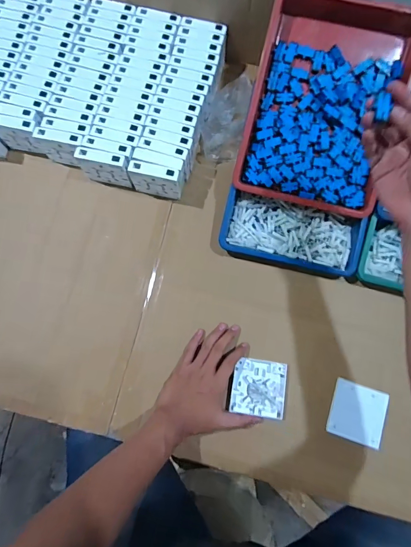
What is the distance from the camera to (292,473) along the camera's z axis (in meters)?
0.564

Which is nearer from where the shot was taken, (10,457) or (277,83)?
(277,83)

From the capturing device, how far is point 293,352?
1.989 ft

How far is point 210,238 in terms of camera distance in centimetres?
64.5

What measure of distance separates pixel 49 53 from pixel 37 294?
43.8 centimetres

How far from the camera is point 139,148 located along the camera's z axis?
0.585 metres

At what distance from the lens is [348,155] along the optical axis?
22.58 inches

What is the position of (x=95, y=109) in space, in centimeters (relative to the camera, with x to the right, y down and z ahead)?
(-19.0, -28.6, 59.5)

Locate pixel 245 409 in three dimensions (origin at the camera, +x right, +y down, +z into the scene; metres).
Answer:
(0.066, 0.222, 0.579)

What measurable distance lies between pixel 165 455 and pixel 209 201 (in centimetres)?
42.5

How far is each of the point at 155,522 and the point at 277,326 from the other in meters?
0.363

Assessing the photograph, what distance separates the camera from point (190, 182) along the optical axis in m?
0.662

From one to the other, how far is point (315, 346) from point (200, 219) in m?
0.304

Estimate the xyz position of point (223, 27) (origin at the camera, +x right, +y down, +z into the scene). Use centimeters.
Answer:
(3.3, -44.9, 62.2)

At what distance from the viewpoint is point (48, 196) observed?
684 mm

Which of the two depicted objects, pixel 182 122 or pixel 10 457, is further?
pixel 10 457

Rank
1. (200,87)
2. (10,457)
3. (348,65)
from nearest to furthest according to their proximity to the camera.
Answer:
(348,65)
(200,87)
(10,457)

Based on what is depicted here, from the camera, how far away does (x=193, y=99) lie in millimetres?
597

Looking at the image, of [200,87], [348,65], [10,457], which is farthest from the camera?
[10,457]

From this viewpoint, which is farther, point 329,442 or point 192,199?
point 192,199

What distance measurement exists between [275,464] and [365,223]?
419mm

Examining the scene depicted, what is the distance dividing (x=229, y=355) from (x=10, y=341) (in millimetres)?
396

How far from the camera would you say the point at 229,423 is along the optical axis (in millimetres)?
559
